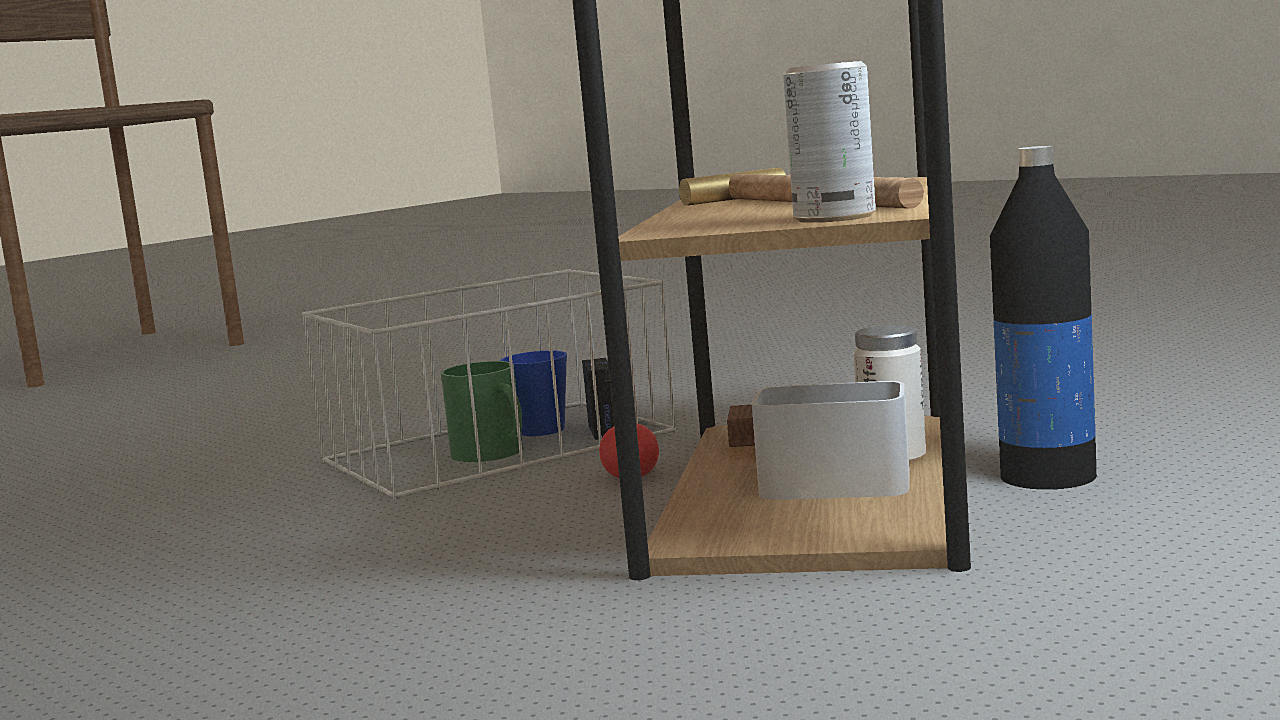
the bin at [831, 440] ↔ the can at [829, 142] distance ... 0.30 metres
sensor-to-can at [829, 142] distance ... 1.07 metres
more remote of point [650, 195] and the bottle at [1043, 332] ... Point [650, 195]
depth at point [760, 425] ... 1.26 metres
